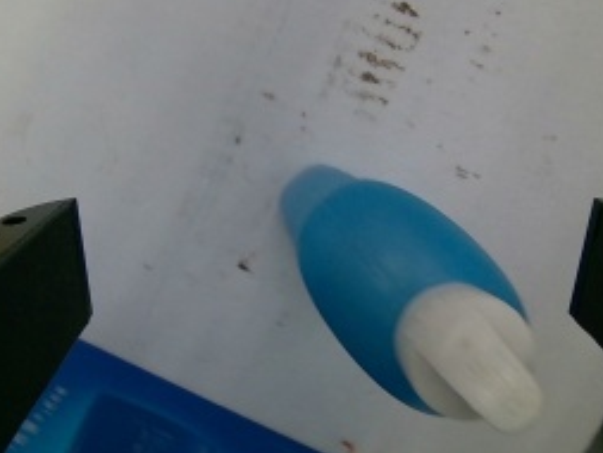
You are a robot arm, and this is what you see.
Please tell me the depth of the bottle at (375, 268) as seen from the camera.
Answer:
0.149 meters.
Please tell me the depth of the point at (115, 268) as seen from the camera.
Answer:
0.309 meters.
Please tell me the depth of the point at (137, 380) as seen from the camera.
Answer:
0.301 meters.
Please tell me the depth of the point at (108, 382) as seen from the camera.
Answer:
0.283 meters.
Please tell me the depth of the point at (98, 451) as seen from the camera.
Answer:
0.228 meters.
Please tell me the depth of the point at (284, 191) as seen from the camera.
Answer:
0.309 meters.
